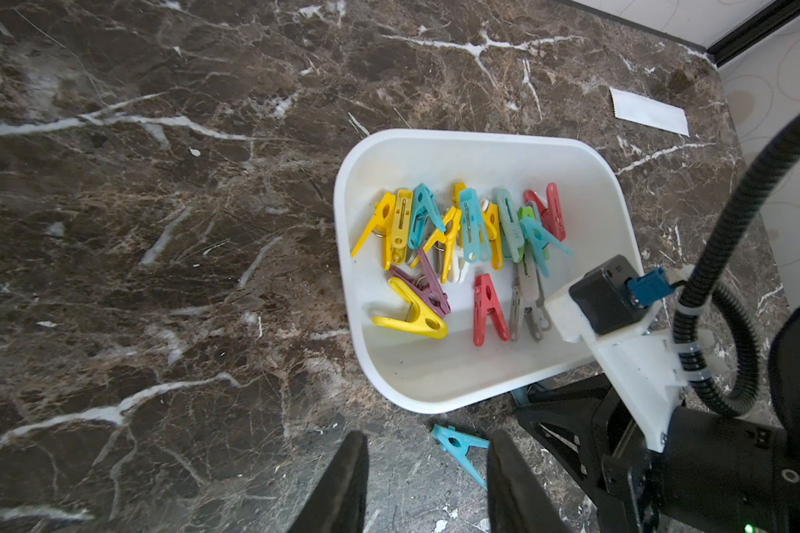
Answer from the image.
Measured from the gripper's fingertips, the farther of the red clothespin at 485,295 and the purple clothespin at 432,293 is the red clothespin.
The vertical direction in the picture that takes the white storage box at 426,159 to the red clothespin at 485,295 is down.
